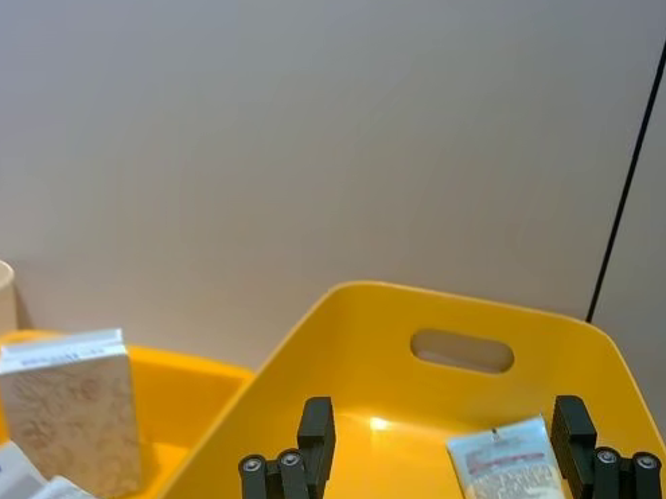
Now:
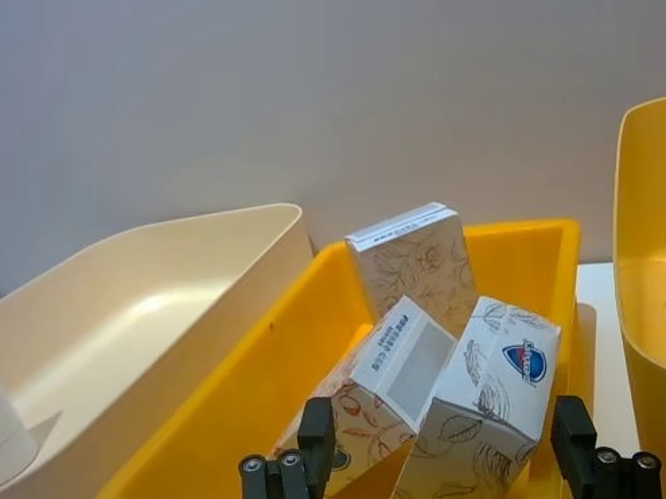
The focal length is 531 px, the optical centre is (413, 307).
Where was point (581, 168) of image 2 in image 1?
[300, 317]
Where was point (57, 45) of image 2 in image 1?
out of view
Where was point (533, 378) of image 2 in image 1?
out of view
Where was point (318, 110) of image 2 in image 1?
[57, 185]
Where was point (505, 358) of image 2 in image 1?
out of view
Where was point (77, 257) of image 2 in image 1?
out of view
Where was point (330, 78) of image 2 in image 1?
[76, 160]
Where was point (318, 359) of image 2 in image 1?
out of view
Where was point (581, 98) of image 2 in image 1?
[308, 260]
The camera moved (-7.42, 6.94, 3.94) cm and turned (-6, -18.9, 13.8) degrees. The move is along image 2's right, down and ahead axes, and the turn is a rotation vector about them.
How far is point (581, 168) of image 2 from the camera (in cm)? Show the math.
Match in image 1: (300, 317)
Lens distortion: small
With the camera's turn undone = (300, 317) rotated by (6, 18.9, -13.8) degrees = (474, 267)
Parallax in x = 474 − 581 = -107 px
Pixels from centre = 474 − 413 = 61 px
Depth = (focal length × move right − pixels from centre × move ahead) / parallax = (531 × (-7.42) − 61 × 3.94) / (-107) = (-3940.02 − 240.34) / (-107) = -4180.36 / (-107) = 39.1 cm
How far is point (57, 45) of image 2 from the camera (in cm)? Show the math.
Match in image 1: out of view, so can't triangulate
Estimated depth ≈ 45.8 cm
